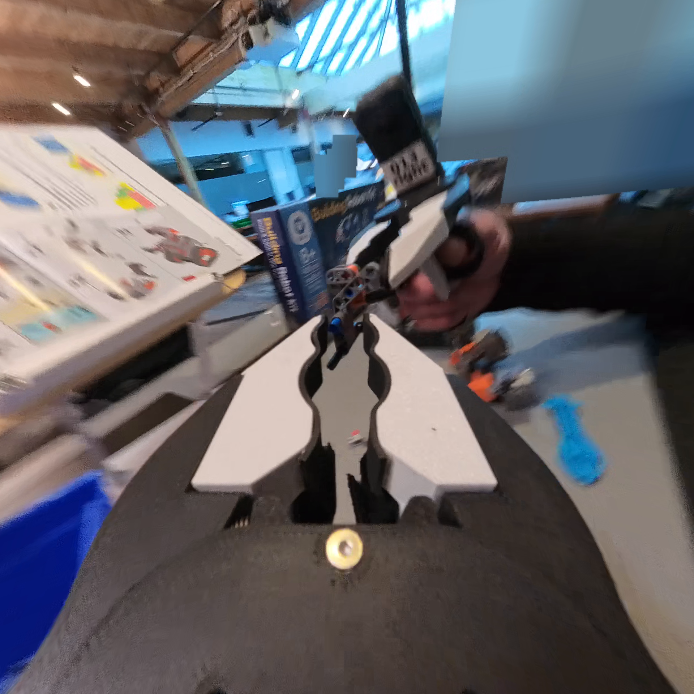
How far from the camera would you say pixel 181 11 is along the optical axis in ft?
12.771

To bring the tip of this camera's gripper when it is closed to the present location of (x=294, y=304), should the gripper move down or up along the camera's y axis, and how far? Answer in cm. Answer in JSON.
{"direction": "up", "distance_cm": 5.1}

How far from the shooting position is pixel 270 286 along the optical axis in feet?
12.507

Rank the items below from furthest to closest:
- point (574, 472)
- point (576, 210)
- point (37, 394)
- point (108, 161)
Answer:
point (108, 161) → point (576, 210) → point (574, 472) → point (37, 394)

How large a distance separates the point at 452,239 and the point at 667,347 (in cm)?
27.7

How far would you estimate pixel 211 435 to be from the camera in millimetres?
74

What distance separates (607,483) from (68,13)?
18.508ft

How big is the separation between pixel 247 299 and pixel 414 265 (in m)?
3.696

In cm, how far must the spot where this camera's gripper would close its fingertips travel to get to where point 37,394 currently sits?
22.1

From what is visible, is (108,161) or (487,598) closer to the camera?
(487,598)

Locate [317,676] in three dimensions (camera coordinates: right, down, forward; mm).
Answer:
(-4, 42, 37)

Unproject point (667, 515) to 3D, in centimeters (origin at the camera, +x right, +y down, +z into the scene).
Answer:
(20.9, 11.0, 19.0)

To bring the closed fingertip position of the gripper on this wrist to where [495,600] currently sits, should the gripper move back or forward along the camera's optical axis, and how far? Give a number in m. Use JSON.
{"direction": "back", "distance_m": 0.108}

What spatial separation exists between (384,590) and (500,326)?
44.1 cm

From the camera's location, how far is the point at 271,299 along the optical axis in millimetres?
3377

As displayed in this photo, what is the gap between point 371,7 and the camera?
4.735 m

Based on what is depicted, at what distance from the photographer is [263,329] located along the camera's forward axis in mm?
641

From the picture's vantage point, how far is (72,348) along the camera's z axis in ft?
0.691

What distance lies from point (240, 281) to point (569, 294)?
36.4 cm

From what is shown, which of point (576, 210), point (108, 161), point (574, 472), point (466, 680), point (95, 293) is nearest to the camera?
point (466, 680)

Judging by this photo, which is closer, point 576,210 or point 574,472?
point 574,472

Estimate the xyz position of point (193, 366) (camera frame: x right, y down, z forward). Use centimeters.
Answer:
(-29.6, 3.8, 56.4)

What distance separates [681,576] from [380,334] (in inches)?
8.96

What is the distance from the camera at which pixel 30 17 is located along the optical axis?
338.8 cm

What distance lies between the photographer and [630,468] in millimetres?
219

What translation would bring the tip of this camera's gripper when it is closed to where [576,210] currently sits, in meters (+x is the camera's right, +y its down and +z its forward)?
(0.218, -0.115, 0.125)

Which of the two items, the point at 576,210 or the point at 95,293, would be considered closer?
the point at 95,293
